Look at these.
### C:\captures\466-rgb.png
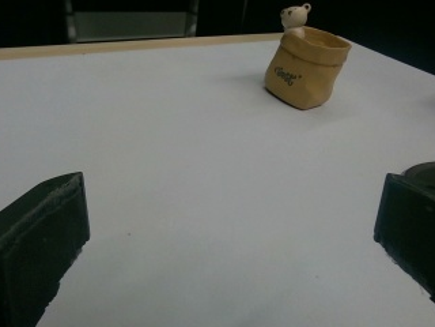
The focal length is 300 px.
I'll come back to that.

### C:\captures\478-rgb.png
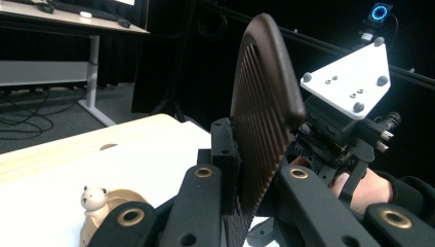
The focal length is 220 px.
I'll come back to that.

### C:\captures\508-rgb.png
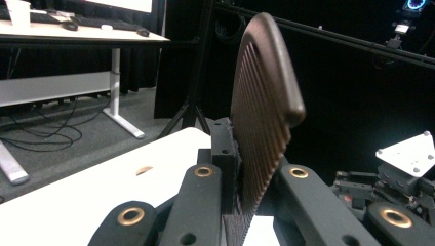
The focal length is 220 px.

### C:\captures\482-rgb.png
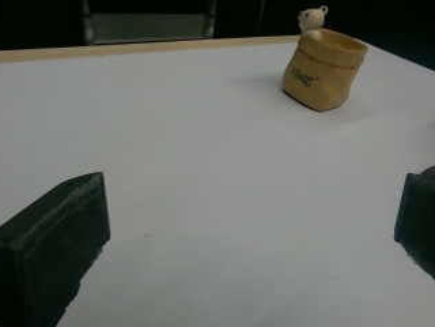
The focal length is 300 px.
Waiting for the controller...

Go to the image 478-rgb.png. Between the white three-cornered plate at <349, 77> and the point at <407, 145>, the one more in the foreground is the white three-cornered plate at <349, 77>.
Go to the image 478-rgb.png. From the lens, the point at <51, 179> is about 35.8 cm away.
